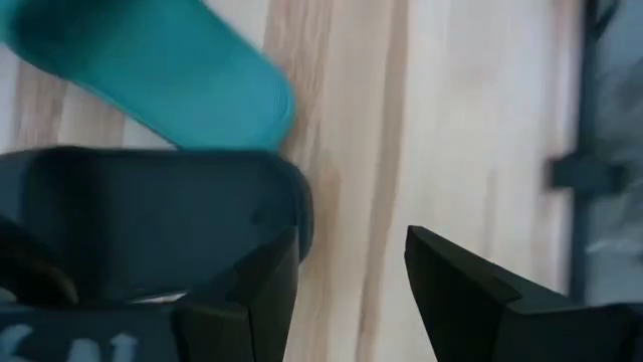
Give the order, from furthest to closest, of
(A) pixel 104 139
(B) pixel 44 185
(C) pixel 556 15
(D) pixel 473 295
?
(C) pixel 556 15 > (A) pixel 104 139 > (B) pixel 44 185 > (D) pixel 473 295

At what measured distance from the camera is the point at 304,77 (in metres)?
0.236

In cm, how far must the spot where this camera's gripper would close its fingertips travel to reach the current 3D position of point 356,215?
12.3

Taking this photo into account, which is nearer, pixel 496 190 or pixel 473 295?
pixel 473 295

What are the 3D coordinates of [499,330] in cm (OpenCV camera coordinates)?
(3.2, 2.6, 5.8)

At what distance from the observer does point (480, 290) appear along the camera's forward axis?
64 mm

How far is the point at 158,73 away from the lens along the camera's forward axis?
0.203m

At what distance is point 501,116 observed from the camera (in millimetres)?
241

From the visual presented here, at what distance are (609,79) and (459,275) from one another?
276 millimetres

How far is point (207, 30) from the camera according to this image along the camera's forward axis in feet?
0.685

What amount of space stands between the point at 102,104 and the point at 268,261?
220 mm

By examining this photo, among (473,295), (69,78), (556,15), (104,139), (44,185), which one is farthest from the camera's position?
(556,15)

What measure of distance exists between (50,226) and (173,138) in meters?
0.078

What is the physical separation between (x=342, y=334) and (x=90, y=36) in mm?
249

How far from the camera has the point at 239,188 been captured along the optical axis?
190 millimetres

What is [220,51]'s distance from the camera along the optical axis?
20.8 cm

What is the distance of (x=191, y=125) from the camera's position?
0.203 metres

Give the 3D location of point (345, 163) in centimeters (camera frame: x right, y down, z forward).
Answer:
(1.5, -1.5, 23.4)

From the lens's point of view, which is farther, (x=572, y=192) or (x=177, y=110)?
(x=572, y=192)

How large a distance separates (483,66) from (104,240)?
10.99 inches

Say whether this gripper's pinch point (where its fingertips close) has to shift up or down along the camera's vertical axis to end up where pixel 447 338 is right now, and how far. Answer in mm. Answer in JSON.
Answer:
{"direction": "down", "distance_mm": 18}

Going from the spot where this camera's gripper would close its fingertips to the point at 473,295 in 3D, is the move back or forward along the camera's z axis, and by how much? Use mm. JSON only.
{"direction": "back", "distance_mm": 44}

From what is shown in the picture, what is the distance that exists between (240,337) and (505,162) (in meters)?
0.241

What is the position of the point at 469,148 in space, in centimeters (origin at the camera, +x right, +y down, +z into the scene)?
(10.7, -2.6, 23.9)

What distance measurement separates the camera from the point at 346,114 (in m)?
0.236

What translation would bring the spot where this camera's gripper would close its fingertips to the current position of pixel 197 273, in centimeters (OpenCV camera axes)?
(-8.4, 3.3, 7.9)

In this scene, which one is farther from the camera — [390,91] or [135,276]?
[390,91]
